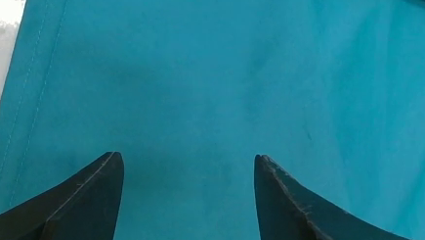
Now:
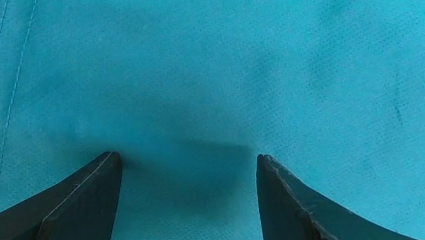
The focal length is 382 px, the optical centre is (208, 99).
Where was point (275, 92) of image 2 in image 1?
[220, 122]
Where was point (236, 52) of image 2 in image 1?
[192, 95]
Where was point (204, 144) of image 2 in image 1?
[171, 162]
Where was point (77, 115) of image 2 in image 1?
[78, 142]
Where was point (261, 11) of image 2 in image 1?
[207, 66]
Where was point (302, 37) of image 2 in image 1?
[236, 84]
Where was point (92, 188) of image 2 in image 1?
on the gripper
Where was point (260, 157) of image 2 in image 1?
on the gripper
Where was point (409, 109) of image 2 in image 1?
[316, 132]
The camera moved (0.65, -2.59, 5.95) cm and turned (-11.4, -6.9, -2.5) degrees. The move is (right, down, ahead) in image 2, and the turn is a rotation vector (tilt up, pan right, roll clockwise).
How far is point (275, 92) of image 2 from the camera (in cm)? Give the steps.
Match in image 1: (220, 122)
Lens distortion: small
With the camera's turn undone = (220, 122) rotated by (11.4, 6.9, 2.5) degrees = (268, 47)
Parallax in y = 47 - 92 = -45 px
Pixels from centre = 47 - 99 = -52 px
Depth = (focal length · move down - pixels from centre · move ahead) / parallax = (382 · (-2.59) - (-52) · 5.95) / (-45) = (-989.38 - (-309.4)) / (-45) = -679.98 / (-45) = 15.1 cm
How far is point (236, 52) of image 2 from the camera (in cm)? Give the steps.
Match in image 1: (192, 95)
Lens distortion: small
With the camera's turn undone = (192, 95) rotated by (11.4, 6.9, 2.5) degrees = (240, 18)
Parallax in y = 18 - 52 = -34 px
Pixels from centre = 18 - 99 = -81 px
Depth = (focal length · move down - pixels from centre · move ahead) / parallax = (382 · (-2.59) - (-81) · 5.95) / (-34) = (-989.38 - (-481.95)) / (-34) = -507.43 / (-34) = 14.9 cm
